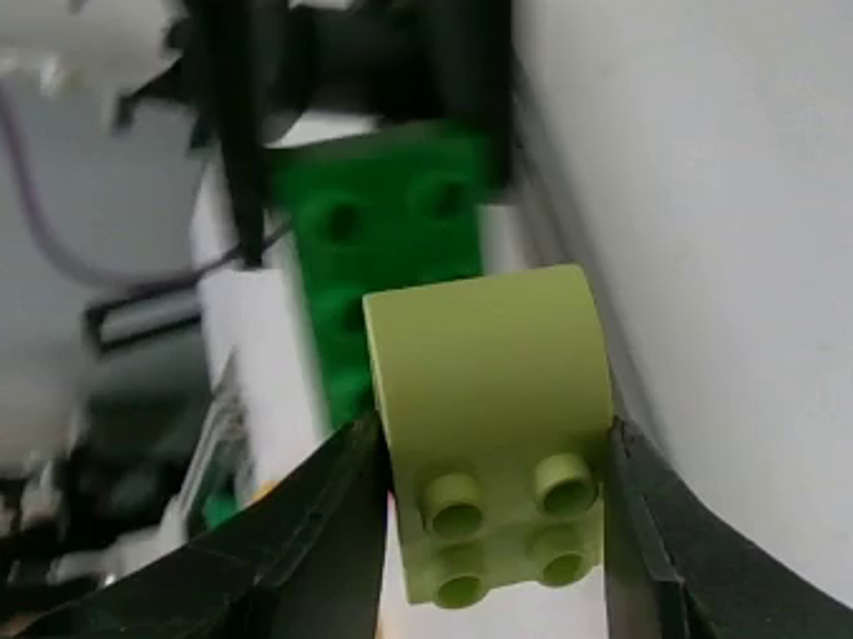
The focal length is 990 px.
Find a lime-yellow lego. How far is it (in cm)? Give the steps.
Location: (494, 396)
Edge pixels: (391, 454), (610, 421)
Size in pixels = √((610 − 391)² + (454 − 421)²) = 221 px
Physical size ≈ 3.0 cm
Distance from the camera = focal length × physical size / size in pixels = 990 × 3.0 / 221 = 13.4 cm
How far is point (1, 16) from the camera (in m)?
0.413
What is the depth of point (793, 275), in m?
0.307
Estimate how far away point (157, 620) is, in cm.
7.4
